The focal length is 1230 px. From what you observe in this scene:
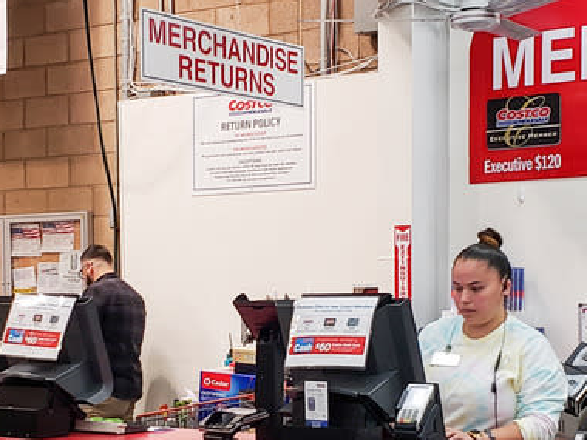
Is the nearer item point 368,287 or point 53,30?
point 368,287

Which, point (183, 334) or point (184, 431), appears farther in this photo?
point (183, 334)

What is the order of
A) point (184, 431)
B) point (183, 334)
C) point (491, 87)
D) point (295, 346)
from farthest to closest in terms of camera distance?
point (183, 334) → point (491, 87) → point (184, 431) → point (295, 346)

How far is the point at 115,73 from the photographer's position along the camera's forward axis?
8137 mm

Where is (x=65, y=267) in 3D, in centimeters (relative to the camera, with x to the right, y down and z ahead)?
(-152, 32, 833)

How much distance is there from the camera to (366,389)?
11.1 ft

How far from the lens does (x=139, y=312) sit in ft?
22.2

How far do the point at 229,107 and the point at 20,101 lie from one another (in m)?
2.14

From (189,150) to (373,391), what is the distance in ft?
13.8

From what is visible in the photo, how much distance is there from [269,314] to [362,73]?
3237 mm

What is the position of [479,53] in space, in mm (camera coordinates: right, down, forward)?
(956, -857, 6295)

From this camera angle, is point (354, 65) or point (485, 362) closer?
point (485, 362)

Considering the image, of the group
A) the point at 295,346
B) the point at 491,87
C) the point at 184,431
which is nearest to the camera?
the point at 295,346

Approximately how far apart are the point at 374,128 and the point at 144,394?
2301mm

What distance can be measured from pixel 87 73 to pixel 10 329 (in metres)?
4.44

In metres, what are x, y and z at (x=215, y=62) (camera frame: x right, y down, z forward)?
(-0.36, -0.72, 5.69)

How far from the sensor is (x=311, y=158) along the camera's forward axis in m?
6.89

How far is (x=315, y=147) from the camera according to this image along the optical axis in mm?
6876

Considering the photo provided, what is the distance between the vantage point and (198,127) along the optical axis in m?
7.37

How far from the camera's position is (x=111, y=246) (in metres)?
8.14

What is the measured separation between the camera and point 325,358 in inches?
135

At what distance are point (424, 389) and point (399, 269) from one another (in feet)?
10.1

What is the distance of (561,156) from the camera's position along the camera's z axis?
6006 mm
